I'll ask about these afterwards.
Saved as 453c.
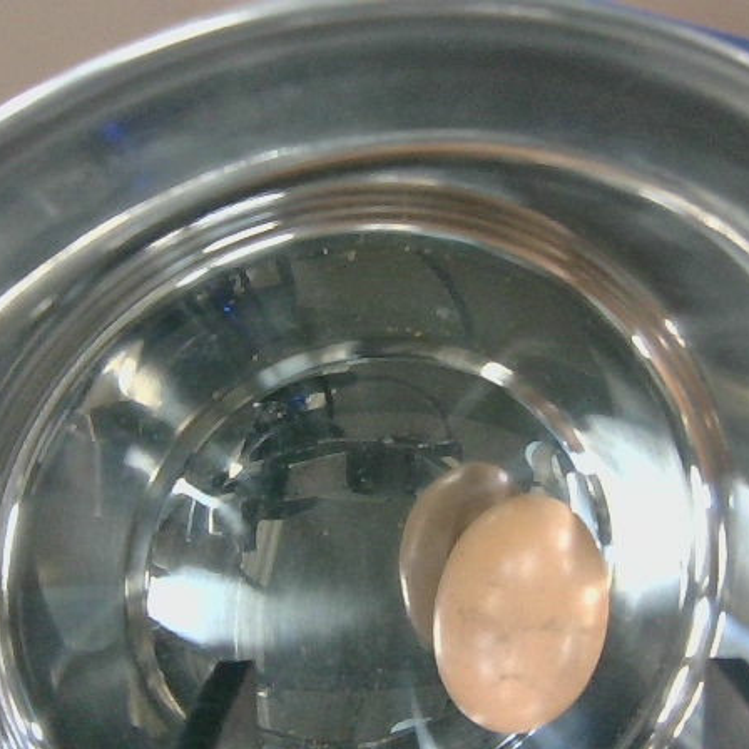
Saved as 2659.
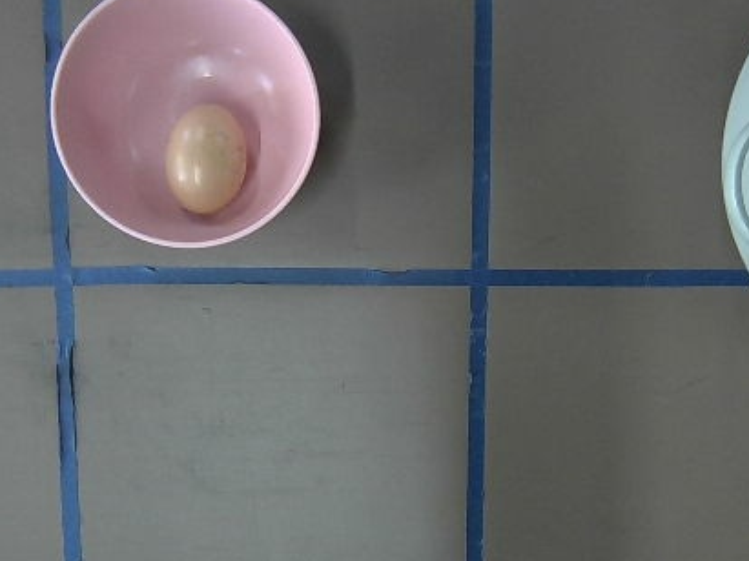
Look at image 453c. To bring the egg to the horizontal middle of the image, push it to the left.
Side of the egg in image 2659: left.
